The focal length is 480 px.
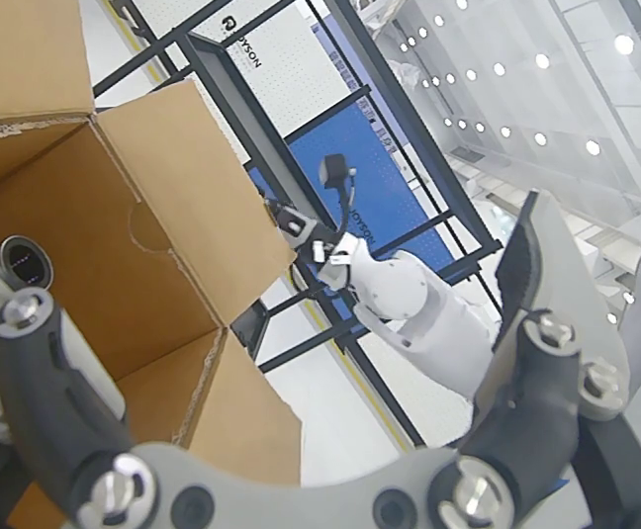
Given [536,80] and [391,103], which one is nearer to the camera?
[391,103]

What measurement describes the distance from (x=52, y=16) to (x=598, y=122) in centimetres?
743.0

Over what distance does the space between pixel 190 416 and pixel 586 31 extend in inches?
270.17

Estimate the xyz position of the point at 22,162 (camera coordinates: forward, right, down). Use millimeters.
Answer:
(397, -266, -88)

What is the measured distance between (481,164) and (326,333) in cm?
605.1

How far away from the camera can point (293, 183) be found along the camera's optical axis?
1.24m

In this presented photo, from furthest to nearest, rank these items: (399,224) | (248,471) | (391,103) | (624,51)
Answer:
(624,51), (399,224), (391,103), (248,471)

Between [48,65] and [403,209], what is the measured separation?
2.99 meters

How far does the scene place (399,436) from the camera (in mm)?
3604

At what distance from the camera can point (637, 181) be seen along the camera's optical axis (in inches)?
246.49

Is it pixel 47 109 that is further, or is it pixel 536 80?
pixel 536 80

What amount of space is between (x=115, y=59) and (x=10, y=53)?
8.160 feet

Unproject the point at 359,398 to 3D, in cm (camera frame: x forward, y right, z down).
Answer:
(333.0, 25.3, 87.1)

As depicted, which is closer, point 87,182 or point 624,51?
point 87,182

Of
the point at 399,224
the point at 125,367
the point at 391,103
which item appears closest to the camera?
the point at 125,367

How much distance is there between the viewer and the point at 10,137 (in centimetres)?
31.4

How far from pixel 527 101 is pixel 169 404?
718.8 centimetres

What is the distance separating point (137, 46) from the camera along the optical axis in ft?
9.05

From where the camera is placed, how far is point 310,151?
305.9 centimetres

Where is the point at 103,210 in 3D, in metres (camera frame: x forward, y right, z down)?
(0.420, -0.198, -0.048)

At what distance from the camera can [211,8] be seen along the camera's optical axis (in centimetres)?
92.7

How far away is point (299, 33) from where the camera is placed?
2.77m

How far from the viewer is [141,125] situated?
1.390ft
